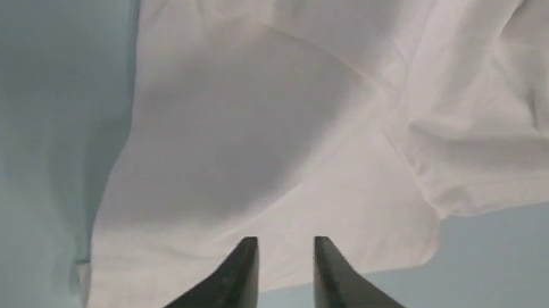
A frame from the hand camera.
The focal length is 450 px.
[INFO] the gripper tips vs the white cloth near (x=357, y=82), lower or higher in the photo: lower
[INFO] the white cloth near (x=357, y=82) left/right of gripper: right
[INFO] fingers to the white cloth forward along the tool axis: 49mm
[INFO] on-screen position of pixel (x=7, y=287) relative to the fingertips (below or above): below
